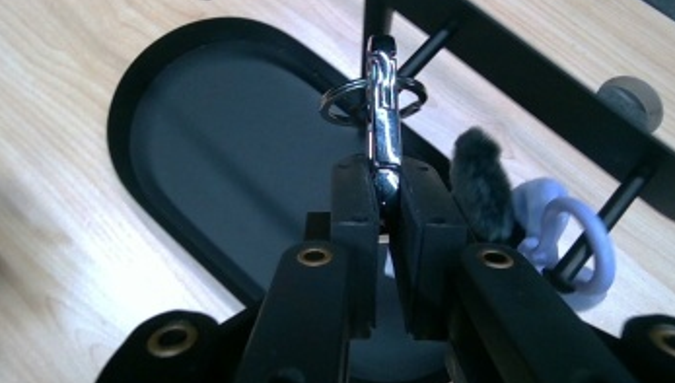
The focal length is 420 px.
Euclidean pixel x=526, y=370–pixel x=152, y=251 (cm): 28.5
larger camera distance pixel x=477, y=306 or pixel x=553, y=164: pixel x=553, y=164
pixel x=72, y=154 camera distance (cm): 30.7
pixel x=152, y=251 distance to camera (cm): 29.3
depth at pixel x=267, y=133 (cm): 30.4
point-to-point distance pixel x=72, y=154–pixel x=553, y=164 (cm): 34.9
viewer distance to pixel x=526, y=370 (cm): 5.1
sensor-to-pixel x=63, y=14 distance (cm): 32.9
